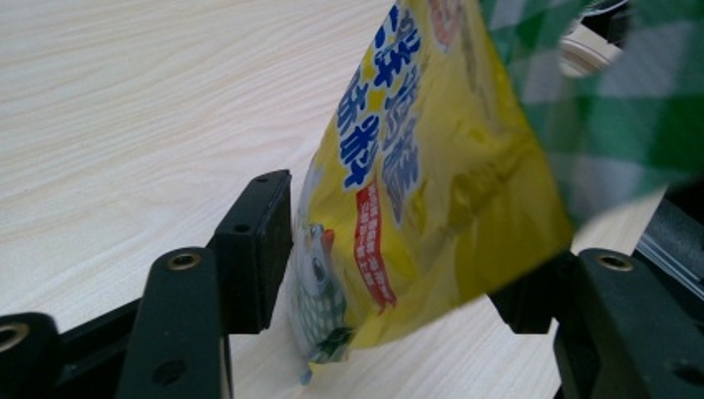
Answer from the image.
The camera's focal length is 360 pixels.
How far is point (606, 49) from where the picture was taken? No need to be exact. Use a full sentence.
From the lens, point (606, 49) is about 52 cm away.

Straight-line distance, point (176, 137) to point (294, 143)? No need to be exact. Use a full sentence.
The distance separating point (176, 137) and point (294, 143) is roughly 8 cm.

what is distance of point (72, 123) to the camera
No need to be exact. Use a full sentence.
In this image, the depth of point (72, 123) is roughly 24 cm.

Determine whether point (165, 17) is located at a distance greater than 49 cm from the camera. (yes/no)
no

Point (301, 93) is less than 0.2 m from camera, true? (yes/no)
no

